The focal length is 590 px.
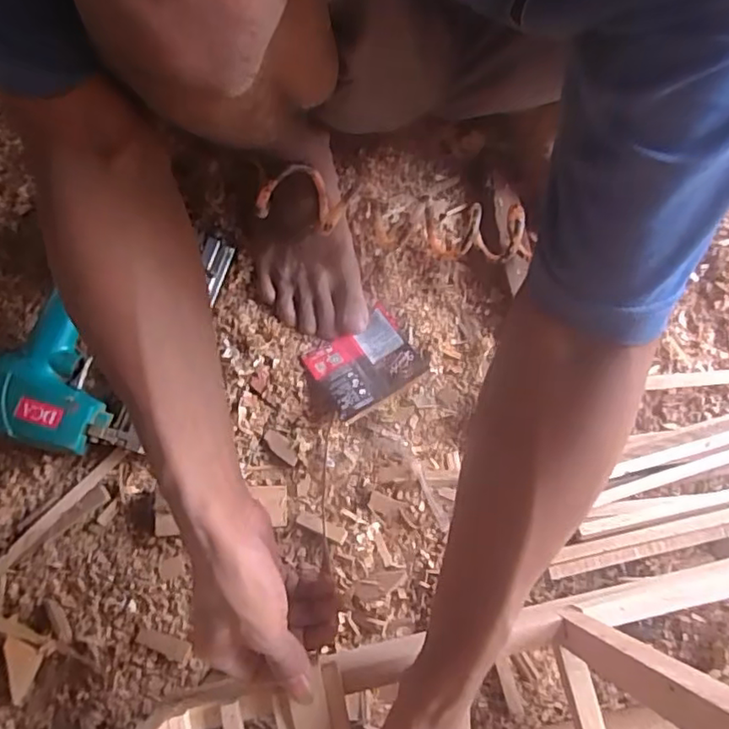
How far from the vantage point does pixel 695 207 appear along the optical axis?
0.241 meters

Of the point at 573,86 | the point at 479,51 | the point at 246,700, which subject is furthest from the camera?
the point at 479,51

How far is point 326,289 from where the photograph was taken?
556mm

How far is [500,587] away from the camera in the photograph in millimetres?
318

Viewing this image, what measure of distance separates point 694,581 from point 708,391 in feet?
0.673

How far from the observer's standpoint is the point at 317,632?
0.395 m

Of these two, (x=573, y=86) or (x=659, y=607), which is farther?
(x=659, y=607)

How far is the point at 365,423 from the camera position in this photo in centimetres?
54.6

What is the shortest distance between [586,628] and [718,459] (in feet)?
0.818

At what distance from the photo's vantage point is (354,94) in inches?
15.90

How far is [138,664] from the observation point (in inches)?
19.23

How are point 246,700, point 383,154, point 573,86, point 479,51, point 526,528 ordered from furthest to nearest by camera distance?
1. point 383,154
2. point 479,51
3. point 246,700
4. point 526,528
5. point 573,86

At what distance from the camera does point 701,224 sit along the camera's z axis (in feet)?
0.802

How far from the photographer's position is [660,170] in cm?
22.9

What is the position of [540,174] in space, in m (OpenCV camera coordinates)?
(0.166, -0.180, 0.557)

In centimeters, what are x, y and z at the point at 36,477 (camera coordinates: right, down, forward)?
(-29.3, 10.1, 52.8)

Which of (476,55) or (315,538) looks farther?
(315,538)

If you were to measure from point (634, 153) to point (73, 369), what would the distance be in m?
0.476

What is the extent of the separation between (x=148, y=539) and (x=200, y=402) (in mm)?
229

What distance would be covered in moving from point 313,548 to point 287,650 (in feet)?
0.528

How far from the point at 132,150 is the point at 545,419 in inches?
10.87

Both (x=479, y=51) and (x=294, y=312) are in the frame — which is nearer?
(x=479, y=51)

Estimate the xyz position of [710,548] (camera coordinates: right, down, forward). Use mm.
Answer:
(298, 159, 508)
